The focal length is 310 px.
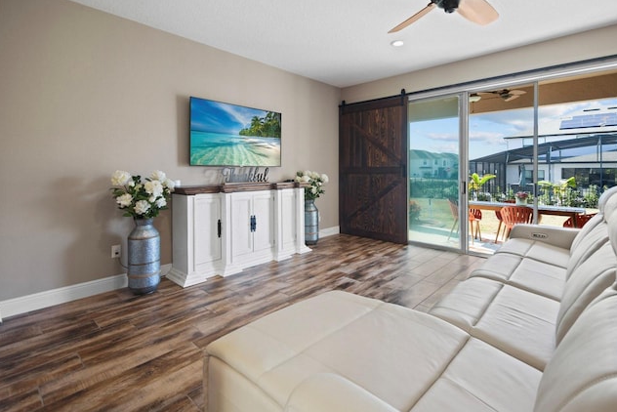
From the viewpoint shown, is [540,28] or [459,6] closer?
[459,6]

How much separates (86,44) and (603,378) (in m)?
3.97

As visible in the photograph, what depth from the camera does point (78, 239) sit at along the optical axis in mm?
2971

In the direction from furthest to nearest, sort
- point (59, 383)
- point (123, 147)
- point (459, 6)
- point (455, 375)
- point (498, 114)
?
1. point (498, 114)
2. point (123, 147)
3. point (459, 6)
4. point (59, 383)
5. point (455, 375)

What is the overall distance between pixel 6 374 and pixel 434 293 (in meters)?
3.24

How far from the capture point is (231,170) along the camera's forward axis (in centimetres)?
417

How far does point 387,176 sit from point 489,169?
1858 millimetres

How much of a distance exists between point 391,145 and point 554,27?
93.6 inches

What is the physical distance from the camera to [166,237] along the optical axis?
11.8 feet

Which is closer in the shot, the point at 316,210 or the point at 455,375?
the point at 455,375

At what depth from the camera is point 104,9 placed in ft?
9.84

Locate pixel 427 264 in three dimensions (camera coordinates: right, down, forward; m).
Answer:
(1.52, 0.75, 4.03)

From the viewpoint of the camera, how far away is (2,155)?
2.55m

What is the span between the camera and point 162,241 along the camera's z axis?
3565 millimetres

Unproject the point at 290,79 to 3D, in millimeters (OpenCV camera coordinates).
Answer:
(-281, -1971, 4907)

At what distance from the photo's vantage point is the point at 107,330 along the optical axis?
2.36 metres

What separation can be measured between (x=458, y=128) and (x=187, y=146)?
3733 mm

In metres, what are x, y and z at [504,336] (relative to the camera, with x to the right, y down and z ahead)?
(0.82, 0.55, 1.32)

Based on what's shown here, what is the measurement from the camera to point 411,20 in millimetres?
2687

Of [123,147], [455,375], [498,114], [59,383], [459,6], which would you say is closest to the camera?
[455,375]

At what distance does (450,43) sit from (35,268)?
496 centimetres

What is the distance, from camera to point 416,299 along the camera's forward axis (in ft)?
9.55

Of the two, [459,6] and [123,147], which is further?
[123,147]
